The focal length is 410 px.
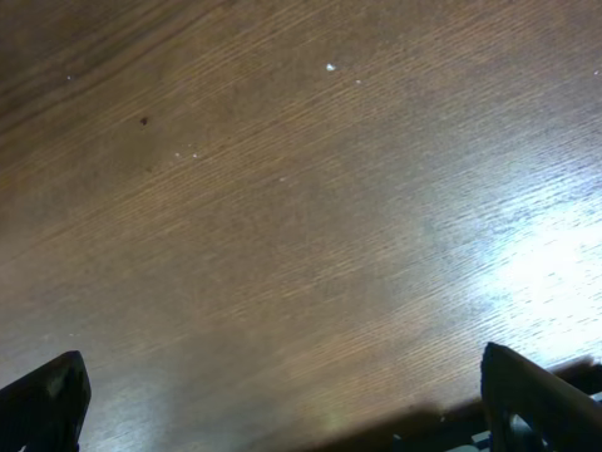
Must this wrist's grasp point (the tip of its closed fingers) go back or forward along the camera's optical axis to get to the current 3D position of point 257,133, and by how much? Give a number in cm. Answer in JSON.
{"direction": "forward", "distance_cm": 16.1}

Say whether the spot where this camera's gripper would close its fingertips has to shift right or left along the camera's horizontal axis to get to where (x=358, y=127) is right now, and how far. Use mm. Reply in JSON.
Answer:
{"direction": "right", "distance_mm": 43}

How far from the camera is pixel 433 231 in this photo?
271 millimetres

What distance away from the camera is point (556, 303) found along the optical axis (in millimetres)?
282

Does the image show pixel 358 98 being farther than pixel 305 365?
No

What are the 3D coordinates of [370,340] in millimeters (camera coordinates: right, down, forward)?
(48, 80, 290)

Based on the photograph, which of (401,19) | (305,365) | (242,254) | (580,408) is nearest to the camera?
(580,408)

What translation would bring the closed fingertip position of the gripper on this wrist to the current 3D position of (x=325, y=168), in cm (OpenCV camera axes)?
(2.3, -7.1, 16.7)

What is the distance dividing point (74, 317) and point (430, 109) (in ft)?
0.932

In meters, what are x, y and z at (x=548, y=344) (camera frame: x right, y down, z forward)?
(0.168, 0.081, 0.289)

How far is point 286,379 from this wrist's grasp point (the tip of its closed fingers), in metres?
0.218

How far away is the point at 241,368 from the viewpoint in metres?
0.297

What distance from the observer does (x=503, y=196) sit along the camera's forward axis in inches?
10.44

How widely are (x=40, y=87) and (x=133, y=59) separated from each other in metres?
0.066

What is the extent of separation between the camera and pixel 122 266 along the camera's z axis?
10.95 inches

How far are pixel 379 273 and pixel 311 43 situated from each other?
0.498 feet

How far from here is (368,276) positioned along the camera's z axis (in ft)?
0.914

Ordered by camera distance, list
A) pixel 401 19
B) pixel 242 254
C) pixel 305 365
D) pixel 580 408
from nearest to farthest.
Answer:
pixel 580 408 → pixel 401 19 → pixel 242 254 → pixel 305 365

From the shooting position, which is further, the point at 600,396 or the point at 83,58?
the point at 600,396

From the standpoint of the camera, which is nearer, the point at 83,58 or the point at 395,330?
the point at 83,58

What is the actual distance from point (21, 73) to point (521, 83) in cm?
31.0

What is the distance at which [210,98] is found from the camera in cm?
25.1

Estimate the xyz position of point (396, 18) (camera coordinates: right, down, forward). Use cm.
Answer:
(5.5, -12.1, 24.0)

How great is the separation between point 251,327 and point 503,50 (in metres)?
0.236

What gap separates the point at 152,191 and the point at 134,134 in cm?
3.8

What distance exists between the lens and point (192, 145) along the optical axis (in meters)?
0.258

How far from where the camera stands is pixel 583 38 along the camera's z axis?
243 mm
